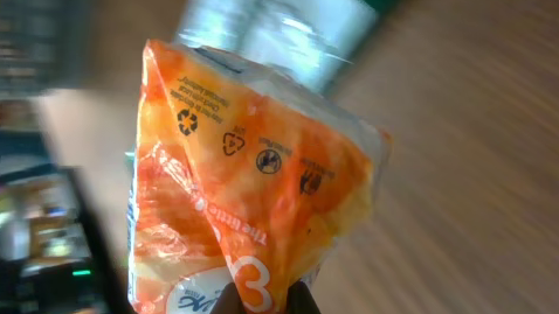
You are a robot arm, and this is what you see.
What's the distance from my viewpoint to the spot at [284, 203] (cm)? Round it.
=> Its depth is about 8 cm.
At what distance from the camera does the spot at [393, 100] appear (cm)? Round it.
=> The spot at [393, 100] sits about 18 cm away.
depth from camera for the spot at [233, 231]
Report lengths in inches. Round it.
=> Approximately 3 in.
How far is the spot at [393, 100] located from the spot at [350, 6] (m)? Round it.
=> It comes to 0.05 m.
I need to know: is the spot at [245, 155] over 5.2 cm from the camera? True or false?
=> true
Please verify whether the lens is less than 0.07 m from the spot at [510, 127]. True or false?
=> false
